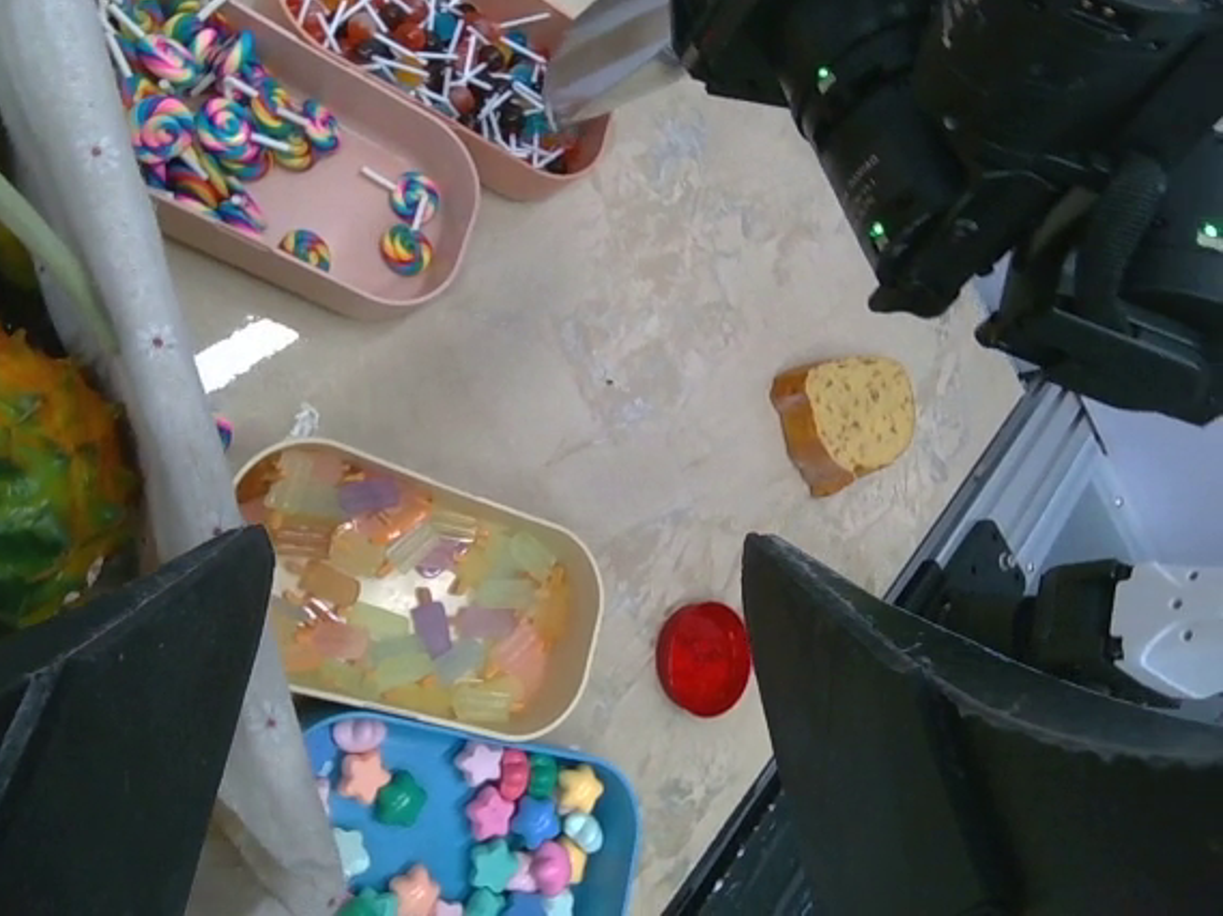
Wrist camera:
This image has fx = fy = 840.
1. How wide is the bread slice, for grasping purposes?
3.1 inches
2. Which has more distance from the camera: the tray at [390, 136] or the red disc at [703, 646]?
the red disc
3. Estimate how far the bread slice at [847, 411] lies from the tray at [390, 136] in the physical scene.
13.6 inches
